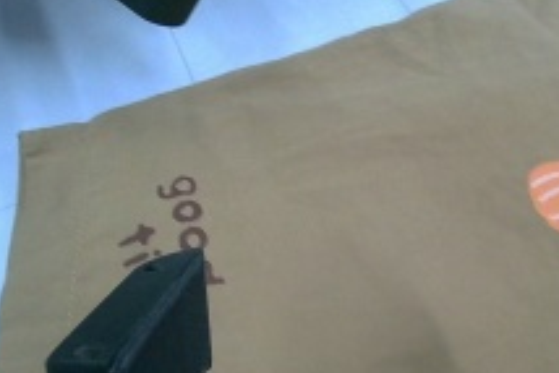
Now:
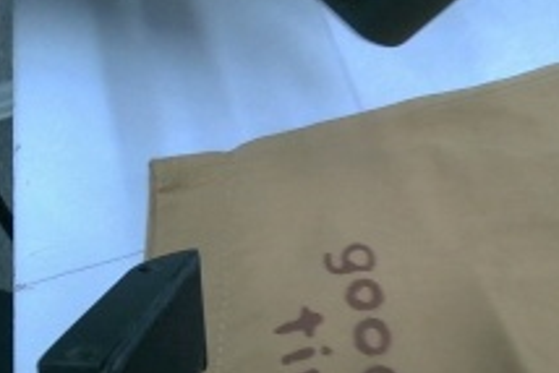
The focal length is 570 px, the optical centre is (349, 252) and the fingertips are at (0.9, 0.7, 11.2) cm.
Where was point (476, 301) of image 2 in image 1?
[276, 209]
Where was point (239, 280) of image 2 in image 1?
[91, 212]
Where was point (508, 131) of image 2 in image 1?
[305, 88]
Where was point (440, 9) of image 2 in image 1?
out of view
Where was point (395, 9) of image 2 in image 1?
out of view
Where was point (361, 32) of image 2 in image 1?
[144, 16]
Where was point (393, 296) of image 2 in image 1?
[210, 210]
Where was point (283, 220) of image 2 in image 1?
[126, 166]
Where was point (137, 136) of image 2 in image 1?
[2, 118]
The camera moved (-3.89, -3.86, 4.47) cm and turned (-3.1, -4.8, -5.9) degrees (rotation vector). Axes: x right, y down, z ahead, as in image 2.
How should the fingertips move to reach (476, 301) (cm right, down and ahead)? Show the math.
In image 1: (276, 209)
Lens distortion: small
Corrected for the turn = (276, 209) rotated by (3.1, 4.8, 5.9) degrees = (330, 173)
Shift in x = 330 - 476 = -146 px
Pixels from centre = 330 - 349 = -19 px
Depth = (focal length × move right - pixels from centre × move ahead) / shift = (570 × (-3.89) - (-19) × 4.47) / (-146) = (-2217.3 - (-84.93)) / (-146) = -2132.37 / (-146) = 14.6 cm
Right of the camera = (x - centre x) × depth / focal length = (476 - 349) × 14.6 / 570 = 3.3 cm
Down from the camera = (y - centre y) × depth / focal length = (301 - 252) × 14.6 / 570 = 1.3 cm
Offset = (right, down, depth) - fingertips = (3.3, 1.3, 14.6) - (0.9, 0.7, 11.2) = (2.4, 0.6, 3.4) cm
Would the fingertips close on that exact spot? no
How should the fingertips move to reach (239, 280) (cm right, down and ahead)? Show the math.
In image 1: (91, 212)
Lens distortion: small
Corrected for the turn = (91, 212) rotated by (3.1, 4.8, 5.9) degrees = (152, 159)
Shift in y = 159 - 280 = -121 px
Pixels from centre = 159 - 252 = -93 px
Depth = (focal length × move down - pixels from centre × move ahead) / shift = (570 × (-3.86) - (-93) × 4.47) / (-121) = (-2200.2 - (-415.71)) / (-121) = -1784.49 / (-121) = 14.7 cm
Right of the camera = (x - centre x) × depth / focal length = (239 - 349) × 14.7 / 570 = -2.8 cm
Down from the camera = (y - centre y) × depth / focal length = (280 - 252) × 14.7 / 570 = 0.7 cm
Offset = (right, down, depth) - fingertips = (-2.8, 0.7, 14.7) - (0.9, 0.7, 11.2) = (-3.7, 0.0, 3.5) cm
Would the fingertips close on that exact spot? no
